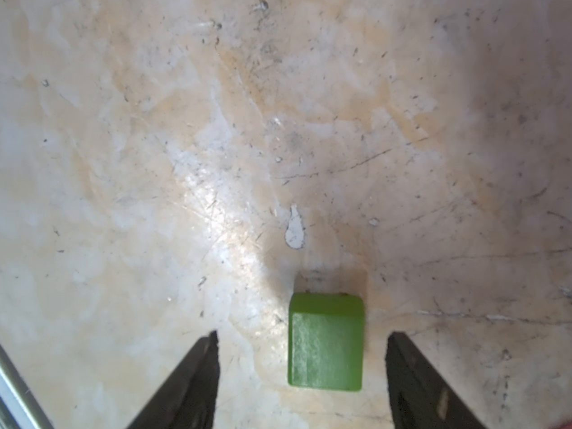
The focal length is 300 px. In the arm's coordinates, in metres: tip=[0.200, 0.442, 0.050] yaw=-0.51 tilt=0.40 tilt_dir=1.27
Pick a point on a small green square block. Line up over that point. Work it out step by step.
Small green square block: at (327, 319)
Spot straight below the gripper: (303, 321)
Error right in the image ≈ 0.009 m
Error up in the image ≈ 0.002 m
Image right, in the arm's axes = (cos(yaw), sin(yaw)) = (cos(-0.51), sin(-0.51)) = (0.873, -0.488)
Image up, in the arm's axes = (-sin(yaw), cos(yaw)) = (0.488, 0.873)
Move = error right · image right + error up · image up = 0.009 · (0.873, -0.488) + 0.002 · (0.488, 0.873) = (0.009, -0.003) m
Target = tip + move = (0.200, 0.442) + (0.009, -0.003) = (0.209, 0.439) m
Length of the move = √(0.009² + (-0.003)²) = 0.009 m
Lined up before moving (within 0.02 m)? 0.009 < 0.02, so yes
